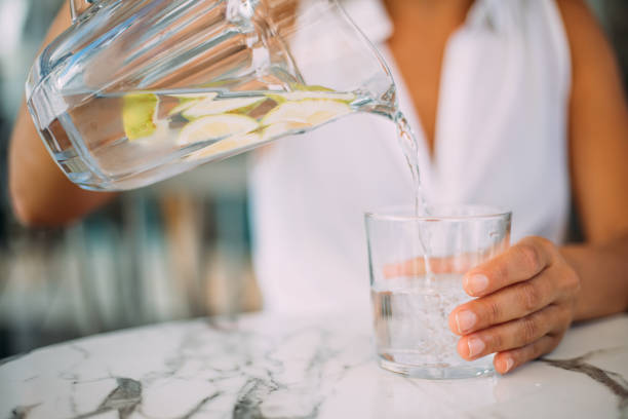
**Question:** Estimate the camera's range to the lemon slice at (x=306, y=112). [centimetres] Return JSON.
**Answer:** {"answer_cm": 51.6}

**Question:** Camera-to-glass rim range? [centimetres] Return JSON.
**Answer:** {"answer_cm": 52.2}

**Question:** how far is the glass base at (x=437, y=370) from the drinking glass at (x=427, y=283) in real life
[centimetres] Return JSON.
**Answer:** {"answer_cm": 4.8}

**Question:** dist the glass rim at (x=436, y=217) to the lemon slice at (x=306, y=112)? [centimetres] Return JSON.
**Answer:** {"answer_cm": 9.3}

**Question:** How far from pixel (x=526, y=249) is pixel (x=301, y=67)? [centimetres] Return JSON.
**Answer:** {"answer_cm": 16.6}

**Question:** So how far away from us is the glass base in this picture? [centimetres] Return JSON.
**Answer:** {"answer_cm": 52.6}

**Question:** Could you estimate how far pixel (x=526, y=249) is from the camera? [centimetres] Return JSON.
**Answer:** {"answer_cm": 54.0}

